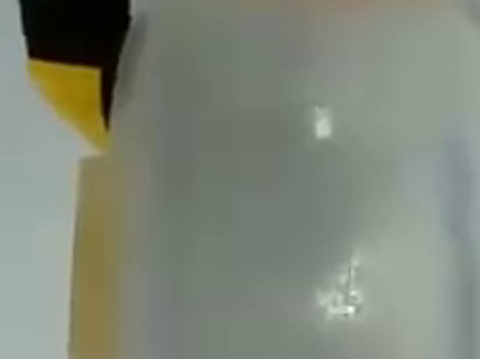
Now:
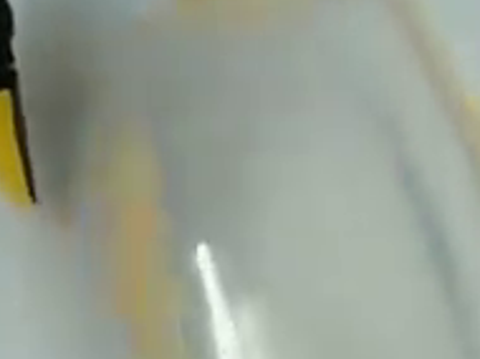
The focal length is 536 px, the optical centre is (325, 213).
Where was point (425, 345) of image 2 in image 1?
out of view
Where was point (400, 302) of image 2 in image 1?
out of view
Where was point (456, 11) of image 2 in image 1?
out of view
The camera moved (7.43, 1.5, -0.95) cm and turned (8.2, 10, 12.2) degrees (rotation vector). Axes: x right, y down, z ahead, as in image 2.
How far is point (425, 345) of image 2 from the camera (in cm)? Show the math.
Same point in image 1: out of view, so can't triangulate
Depth ≈ 20.7 cm
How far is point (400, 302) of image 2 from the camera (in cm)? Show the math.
Same point in image 1: out of view, so can't triangulate
Depth ≈ 21.3 cm
